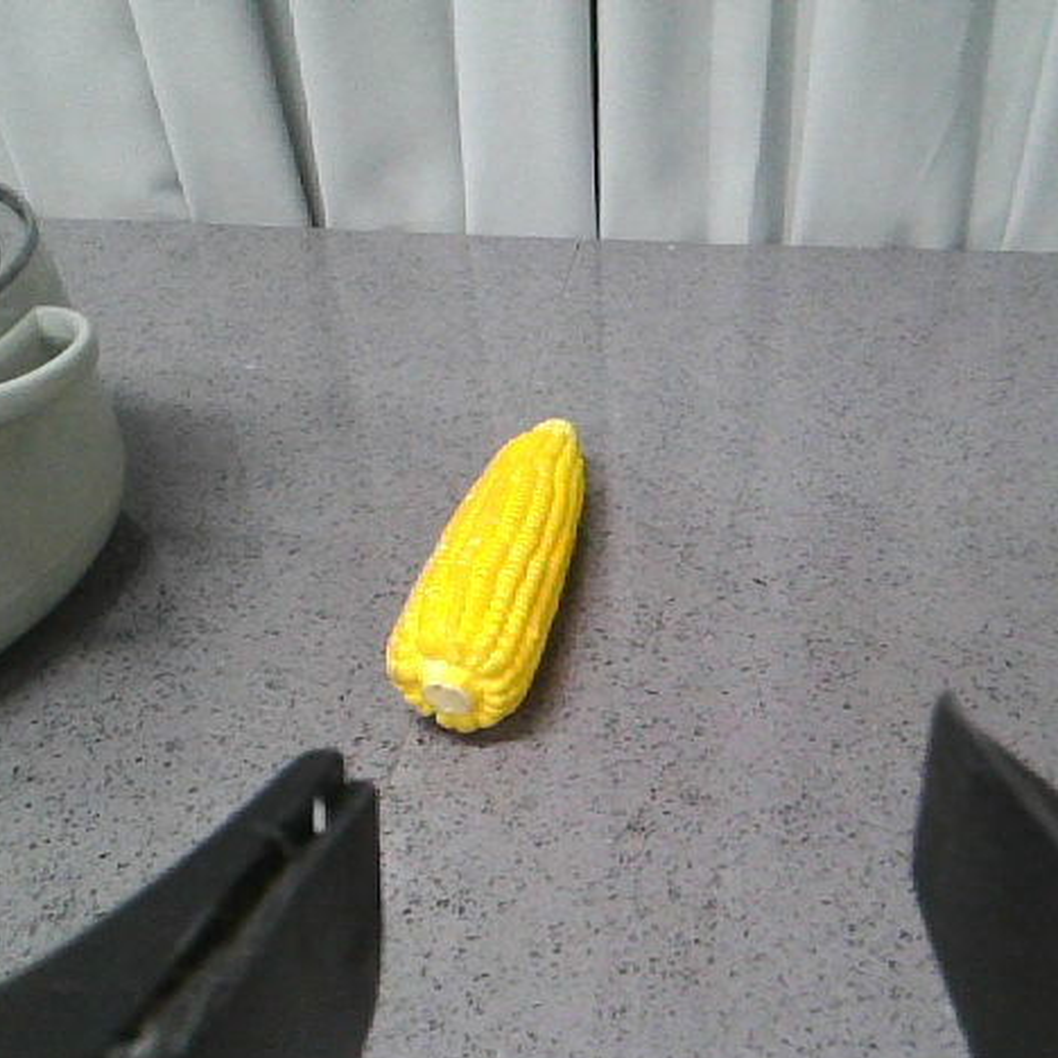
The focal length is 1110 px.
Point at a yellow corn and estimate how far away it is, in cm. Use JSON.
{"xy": [469, 643], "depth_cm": 36.6}
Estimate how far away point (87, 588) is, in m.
0.459
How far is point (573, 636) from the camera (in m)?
0.433
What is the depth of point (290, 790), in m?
0.101
